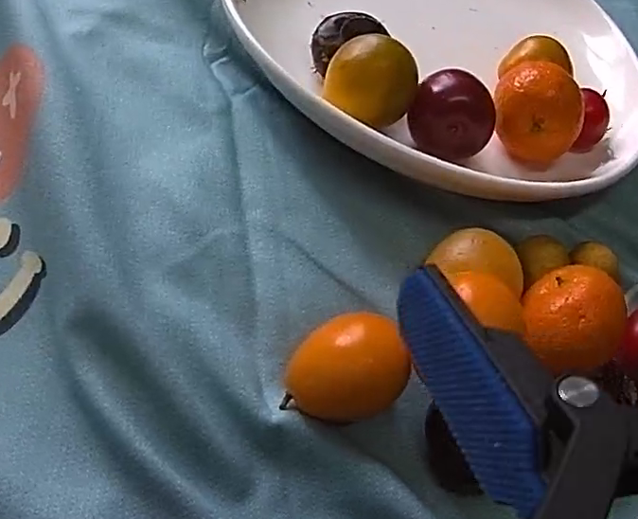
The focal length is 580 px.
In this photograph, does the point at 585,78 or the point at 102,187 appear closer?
the point at 102,187

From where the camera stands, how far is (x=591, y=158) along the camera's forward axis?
276mm

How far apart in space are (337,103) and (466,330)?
6.11 inches

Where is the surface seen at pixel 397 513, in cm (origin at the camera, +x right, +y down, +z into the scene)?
(2.8, 8.0, 17.0)

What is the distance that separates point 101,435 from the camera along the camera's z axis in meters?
0.16

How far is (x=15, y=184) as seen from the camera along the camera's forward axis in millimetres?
194

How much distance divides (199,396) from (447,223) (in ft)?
0.41

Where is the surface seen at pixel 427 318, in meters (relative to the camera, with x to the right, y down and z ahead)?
(0.022, 0.012, 0.116)

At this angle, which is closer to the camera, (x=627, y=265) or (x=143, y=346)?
(x=143, y=346)

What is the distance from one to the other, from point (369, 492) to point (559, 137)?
16.8cm

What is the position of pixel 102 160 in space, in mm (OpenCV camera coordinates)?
(-79, -35, 201)

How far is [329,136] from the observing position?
0.822 ft

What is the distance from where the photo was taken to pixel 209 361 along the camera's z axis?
0.18 meters

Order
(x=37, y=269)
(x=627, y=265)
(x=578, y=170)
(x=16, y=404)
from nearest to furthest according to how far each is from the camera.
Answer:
(x=16, y=404)
(x=37, y=269)
(x=627, y=265)
(x=578, y=170)

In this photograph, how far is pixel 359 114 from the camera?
0.775ft

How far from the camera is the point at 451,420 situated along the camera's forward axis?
105 mm

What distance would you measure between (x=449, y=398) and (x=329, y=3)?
26.1 centimetres

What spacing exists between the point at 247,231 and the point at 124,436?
9.0cm

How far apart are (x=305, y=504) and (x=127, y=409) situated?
2.46 inches

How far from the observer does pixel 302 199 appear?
0.23 meters

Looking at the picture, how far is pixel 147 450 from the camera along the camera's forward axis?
0.525ft

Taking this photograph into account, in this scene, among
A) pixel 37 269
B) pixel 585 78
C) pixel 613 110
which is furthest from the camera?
pixel 585 78

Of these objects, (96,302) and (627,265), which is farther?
(627,265)
